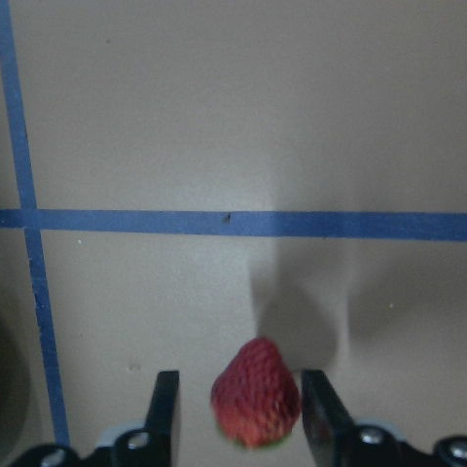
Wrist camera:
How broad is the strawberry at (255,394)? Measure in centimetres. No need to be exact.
3 centimetres.
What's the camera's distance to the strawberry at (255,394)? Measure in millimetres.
154 millimetres.
